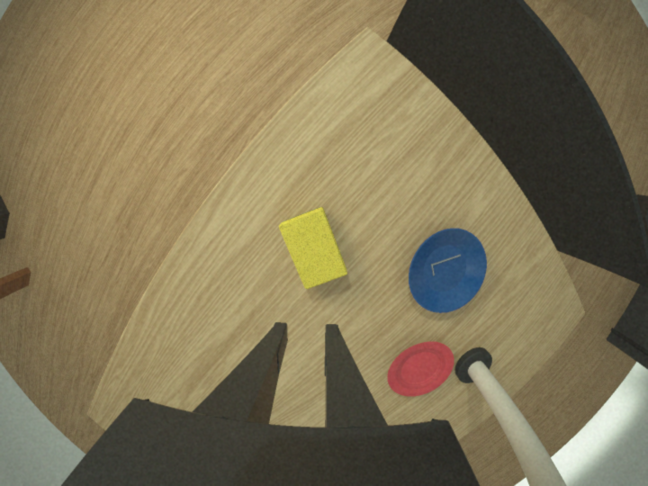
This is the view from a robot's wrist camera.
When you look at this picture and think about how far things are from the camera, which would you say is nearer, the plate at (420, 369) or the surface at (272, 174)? surface at (272, 174)
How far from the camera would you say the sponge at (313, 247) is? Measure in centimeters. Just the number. 43.1
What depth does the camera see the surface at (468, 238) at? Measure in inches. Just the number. 17.6
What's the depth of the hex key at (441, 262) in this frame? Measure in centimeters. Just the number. 46.7
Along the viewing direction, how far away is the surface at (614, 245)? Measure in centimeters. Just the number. 43.5
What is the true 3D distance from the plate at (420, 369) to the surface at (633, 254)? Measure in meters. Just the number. 0.612
